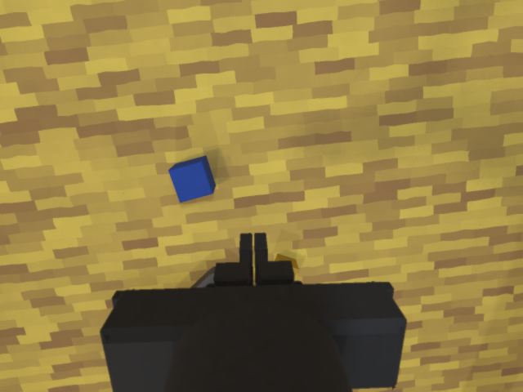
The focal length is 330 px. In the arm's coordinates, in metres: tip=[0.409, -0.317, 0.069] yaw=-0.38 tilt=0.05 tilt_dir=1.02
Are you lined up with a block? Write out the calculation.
Block: pixel (192, 179)
Spot straight below the gripper: (250, 184)
Error right in the image ≈ -0.050 m
Error up in the image ≈ 0.015 m
Image right, in the arm's axes = (cos(yaw), sin(yaw)) = (cos(-0.38), sin(-0.38)) = (0.929, -0.371)
Image up, in the arm's axes = (-sin(yaw), cos(yaw)) = (0.371, 0.929)
Move = error right * image right + error up * image up = -0.050 * (0.929, -0.371) + 0.015 * (0.371, 0.929) = (-0.041, 0.032) m
New position = tip + move = (0.409, -0.317) + (-0.041, 0.032) = (0.368, -0.285) m
Distance to move = sqrt((-0.041)^2 + 0.032^2) = 0.052 m
Lined up (within 0.02 m)? 0.052 >= 0.02, so no
